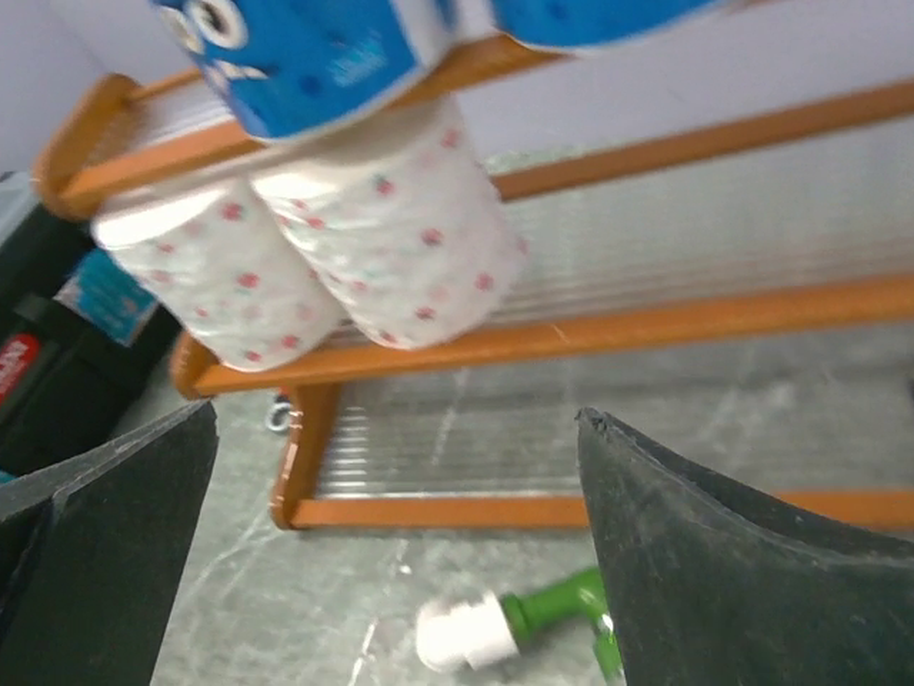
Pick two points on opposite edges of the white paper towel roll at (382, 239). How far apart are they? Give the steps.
Actual span ≈ 9.8 cm
Edges: (317, 272), (492, 185)
Span in the image = √((492 − 317)² + (272 − 185)²) = 195 px
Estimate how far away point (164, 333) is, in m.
0.705
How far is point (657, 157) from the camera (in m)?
0.358
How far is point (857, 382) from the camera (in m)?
0.394
